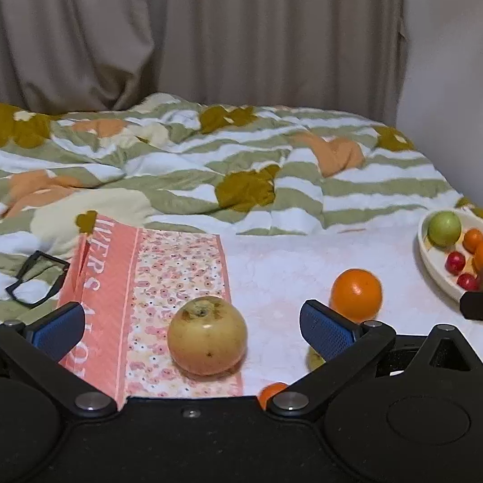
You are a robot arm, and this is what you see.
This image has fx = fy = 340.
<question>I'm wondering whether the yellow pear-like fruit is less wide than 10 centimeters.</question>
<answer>Yep.</answer>
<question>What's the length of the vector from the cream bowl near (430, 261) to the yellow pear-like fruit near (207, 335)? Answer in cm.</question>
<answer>I'd say 29.7 centimeters.</answer>
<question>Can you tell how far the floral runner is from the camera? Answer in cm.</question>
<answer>40.0 centimeters, roughly.</answer>
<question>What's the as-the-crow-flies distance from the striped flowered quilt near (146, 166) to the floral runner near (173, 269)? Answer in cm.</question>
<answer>Estimated: 57.2 centimeters.</answer>
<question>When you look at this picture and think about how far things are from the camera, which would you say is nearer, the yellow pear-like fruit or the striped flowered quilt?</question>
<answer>Looks like the yellow pear-like fruit.</answer>
